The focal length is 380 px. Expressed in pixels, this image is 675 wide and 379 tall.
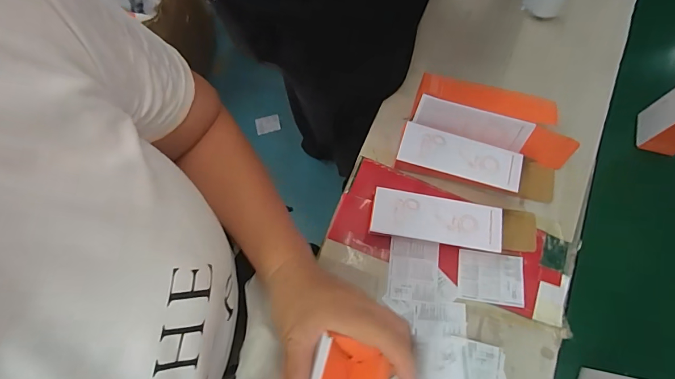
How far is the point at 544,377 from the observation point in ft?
1.62

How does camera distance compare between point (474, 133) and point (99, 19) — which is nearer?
point (99, 19)

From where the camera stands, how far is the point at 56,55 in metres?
0.18

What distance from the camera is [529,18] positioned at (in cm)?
67.8

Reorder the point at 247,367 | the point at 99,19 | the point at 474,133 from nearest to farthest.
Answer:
the point at 99,19 → the point at 247,367 → the point at 474,133

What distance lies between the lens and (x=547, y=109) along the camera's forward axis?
54.6 centimetres

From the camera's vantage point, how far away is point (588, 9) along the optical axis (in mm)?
710

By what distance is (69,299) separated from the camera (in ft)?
0.56

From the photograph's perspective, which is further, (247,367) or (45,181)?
(247,367)

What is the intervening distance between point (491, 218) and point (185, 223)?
1.364 ft

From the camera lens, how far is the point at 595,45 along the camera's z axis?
0.70 metres

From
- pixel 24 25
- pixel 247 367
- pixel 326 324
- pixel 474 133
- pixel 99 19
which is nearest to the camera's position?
pixel 24 25

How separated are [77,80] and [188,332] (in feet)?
0.47

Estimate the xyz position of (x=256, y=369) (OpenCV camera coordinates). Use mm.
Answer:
(-78, 173, 368)

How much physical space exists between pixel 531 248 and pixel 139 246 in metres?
0.52

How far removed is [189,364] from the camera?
21.2cm

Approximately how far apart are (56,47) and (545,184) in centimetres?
61.1

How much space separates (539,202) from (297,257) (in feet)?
1.37

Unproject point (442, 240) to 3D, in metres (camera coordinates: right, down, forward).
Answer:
(0.140, 0.068, 0.504)

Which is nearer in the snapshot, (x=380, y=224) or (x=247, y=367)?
(x=247, y=367)

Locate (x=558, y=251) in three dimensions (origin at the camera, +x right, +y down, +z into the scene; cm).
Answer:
(32.0, 9.0, 54.5)

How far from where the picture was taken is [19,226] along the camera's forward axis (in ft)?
0.52

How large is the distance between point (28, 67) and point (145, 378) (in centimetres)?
15.7
